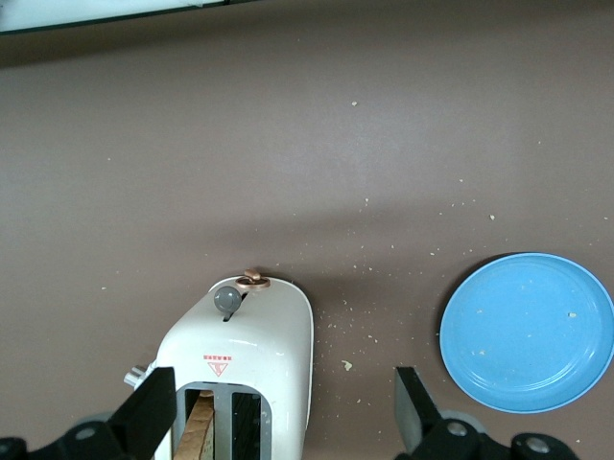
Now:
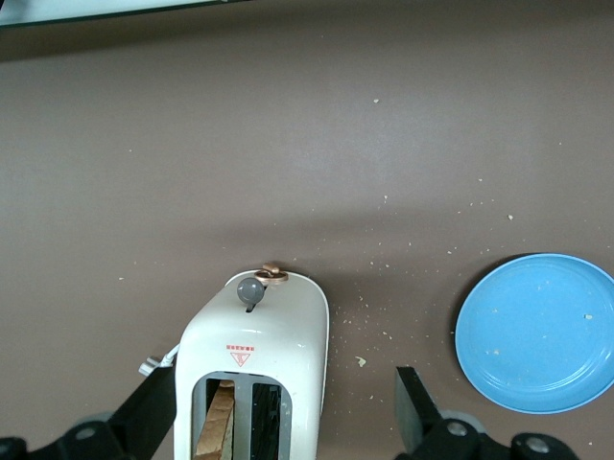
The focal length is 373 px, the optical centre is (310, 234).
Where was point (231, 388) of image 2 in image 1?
[211, 398]
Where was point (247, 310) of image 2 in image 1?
[225, 319]
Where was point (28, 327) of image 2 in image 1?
[10, 339]
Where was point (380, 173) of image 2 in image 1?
[360, 176]
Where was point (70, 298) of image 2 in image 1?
[52, 309]
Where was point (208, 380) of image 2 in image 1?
[187, 391]
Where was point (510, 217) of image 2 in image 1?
[492, 216]
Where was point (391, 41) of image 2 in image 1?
[368, 43]
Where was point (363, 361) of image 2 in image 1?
[349, 365]
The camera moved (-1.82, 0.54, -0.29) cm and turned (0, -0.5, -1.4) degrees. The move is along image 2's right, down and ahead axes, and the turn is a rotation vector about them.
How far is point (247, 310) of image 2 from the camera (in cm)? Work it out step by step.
Same point in image 1: (225, 319)
Lens distortion: small
Corrected for the turn = (225, 319) rotated by (0, 0.5, 1.4) degrees = (226, 317)
Parallax in x = 226 - 247 = -21 px
Pixels from centre = 226 - 310 = -84 px
Depth = (focal length · move right - pixels from centre · move ahead) / parallax = (373 · (-1.82) - (-84) · (-0.29)) / (-21) = (-678.86 - 24.36) / (-21) = -703.22 / (-21) = 33.5 cm
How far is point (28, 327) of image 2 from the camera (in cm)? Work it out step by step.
Same point in image 1: (10, 339)
Lens distortion: small
Corrected for the turn = (10, 339) rotated by (0, 0.5, 1.4) degrees = (13, 331)
Parallax in x = 13 - 28 = -15 px
Pixels from centre = 13 - 310 = -297 px
Depth = (focal length · move right - pixels from centre · move ahead) / parallax = (373 · (-1.82) - (-297) · (-0.29)) / (-15) = (-678.86 - 86.13) / (-15) = -764.99 / (-15) = 51.0 cm
